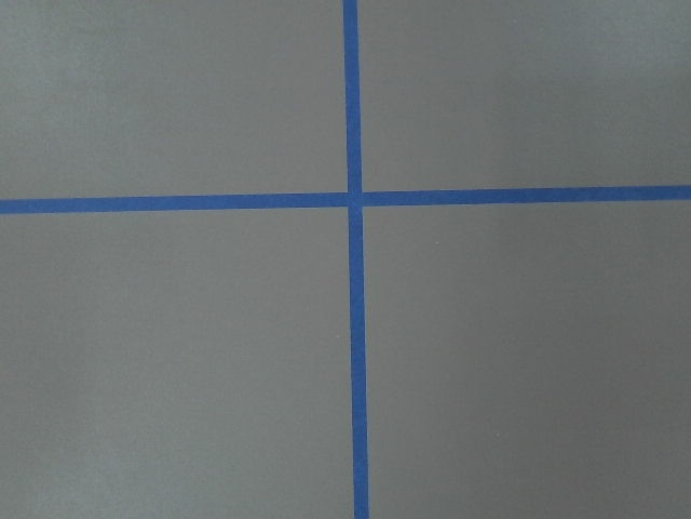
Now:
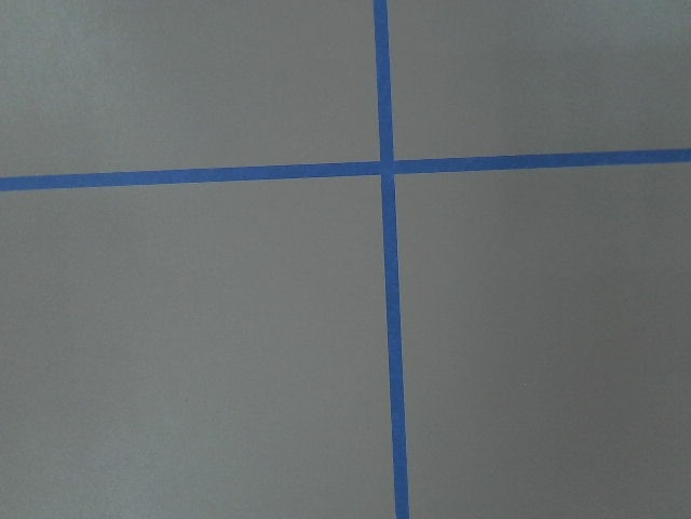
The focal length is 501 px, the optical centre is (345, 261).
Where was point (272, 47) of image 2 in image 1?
[237, 71]
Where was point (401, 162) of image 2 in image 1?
[369, 194]
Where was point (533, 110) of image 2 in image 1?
[510, 142]
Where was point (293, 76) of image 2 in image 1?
[258, 102]
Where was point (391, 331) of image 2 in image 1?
[355, 373]
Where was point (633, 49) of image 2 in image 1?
[616, 80]
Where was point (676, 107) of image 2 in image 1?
[661, 142]
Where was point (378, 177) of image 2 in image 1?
[345, 209]
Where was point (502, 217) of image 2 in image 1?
[476, 255]
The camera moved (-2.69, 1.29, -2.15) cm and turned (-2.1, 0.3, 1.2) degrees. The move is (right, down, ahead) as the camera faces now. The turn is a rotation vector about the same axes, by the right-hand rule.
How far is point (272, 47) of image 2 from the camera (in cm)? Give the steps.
In image 1: (237, 71)
Lens distortion: small
With the camera's turn undone = (237, 71) rotated by (2.1, -0.3, -1.2) degrees = (228, 52)
Parallax in x = 228 - 272 = -44 px
Pixels from centre = 228 - 345 = -117 px
Depth = (focal length * move right - pixels from centre * move ahead) / parallax = (501 * (-2.69) - (-117) * (-2.15)) / (-44) = (-1347.69 - 251.55) / (-44) = -1599.24 / (-44) = 36.3 cm
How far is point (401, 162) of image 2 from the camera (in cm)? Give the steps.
In image 1: (369, 194)
Lens distortion: small
With the camera's turn undone = (369, 194) rotated by (2.1, -0.3, -1.2) degrees = (365, 175)
Parallax in x = 365 - 401 = -36 px
Pixels from centre = 365 - 345 = 20 px
Depth = (focal length * move right - pixels from centre * move ahead) / parallax = (501 * (-2.69) - 20 * (-2.15)) / (-36) = (-1347.69 - (-43)) / (-36) = -1304.69 / (-36) = 36.2 cm
